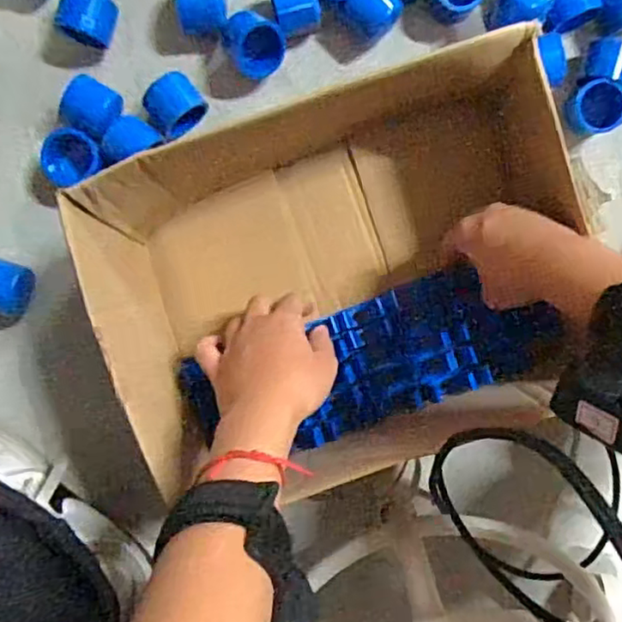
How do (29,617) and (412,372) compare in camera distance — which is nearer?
(412,372)

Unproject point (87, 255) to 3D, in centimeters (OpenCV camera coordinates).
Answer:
(-12.8, -3.2, 37.8)

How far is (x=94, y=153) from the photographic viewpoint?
1.517 feet

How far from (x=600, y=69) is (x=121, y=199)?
36.2cm

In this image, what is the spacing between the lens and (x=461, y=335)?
46.1 cm

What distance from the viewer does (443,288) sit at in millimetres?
459

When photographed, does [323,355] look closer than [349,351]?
Yes

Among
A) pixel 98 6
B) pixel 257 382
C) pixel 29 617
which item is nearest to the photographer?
pixel 257 382

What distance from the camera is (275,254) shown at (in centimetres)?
49.4

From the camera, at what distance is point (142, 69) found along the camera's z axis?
0.48 meters

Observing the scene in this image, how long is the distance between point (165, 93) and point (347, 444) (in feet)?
0.93

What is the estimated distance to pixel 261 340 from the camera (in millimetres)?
395

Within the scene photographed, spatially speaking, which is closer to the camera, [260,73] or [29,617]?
[260,73]

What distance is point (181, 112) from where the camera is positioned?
18.10 inches

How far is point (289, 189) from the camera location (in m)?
0.49

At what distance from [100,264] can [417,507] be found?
10.81 inches

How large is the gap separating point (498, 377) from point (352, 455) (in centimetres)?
12.2

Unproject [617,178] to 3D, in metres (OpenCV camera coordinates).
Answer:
(0.240, -0.104, 0.482)

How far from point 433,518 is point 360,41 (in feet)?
1.17

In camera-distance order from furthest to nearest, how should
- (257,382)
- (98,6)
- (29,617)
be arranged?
(29,617)
(98,6)
(257,382)

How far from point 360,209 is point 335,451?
18.4 cm

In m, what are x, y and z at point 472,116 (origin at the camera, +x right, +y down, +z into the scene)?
(0.117, -0.141, 0.452)

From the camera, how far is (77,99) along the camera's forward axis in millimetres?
450
